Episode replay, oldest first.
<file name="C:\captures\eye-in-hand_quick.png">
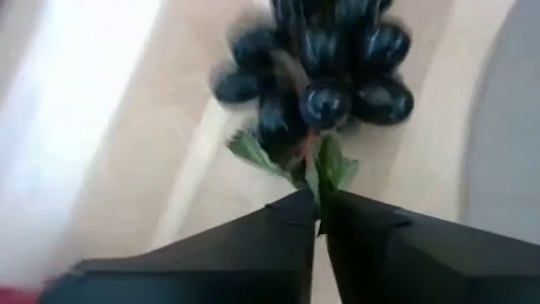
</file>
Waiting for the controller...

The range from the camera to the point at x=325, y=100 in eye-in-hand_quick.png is 12 cm.
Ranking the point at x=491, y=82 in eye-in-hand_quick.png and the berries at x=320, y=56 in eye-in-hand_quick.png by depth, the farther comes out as the point at x=491, y=82 in eye-in-hand_quick.png.
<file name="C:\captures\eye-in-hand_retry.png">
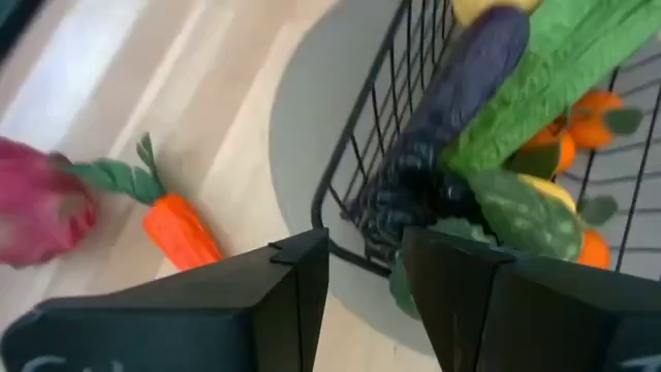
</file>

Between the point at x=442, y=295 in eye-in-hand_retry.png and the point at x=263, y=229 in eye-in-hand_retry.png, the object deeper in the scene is the point at x=263, y=229 in eye-in-hand_retry.png.
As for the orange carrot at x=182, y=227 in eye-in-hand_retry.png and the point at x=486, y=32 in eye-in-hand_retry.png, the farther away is the orange carrot at x=182, y=227 in eye-in-hand_retry.png.
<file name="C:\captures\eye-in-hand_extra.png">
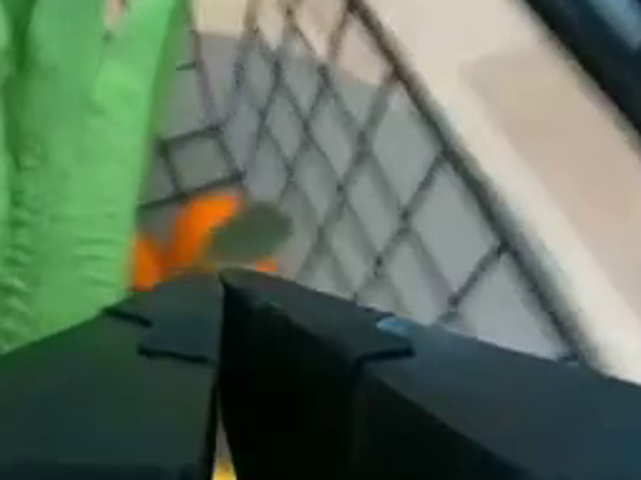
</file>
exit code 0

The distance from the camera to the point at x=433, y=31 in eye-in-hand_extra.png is 43 cm.
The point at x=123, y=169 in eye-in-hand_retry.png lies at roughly 28 cm from the camera.
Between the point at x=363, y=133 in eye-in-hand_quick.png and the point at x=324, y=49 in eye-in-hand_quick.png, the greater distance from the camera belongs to the point at x=363, y=133 in eye-in-hand_quick.png.
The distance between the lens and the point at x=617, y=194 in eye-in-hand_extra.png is 39 cm.
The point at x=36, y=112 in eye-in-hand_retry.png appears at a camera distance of 33 cm.
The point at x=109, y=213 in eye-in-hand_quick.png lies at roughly 19 cm from the camera.
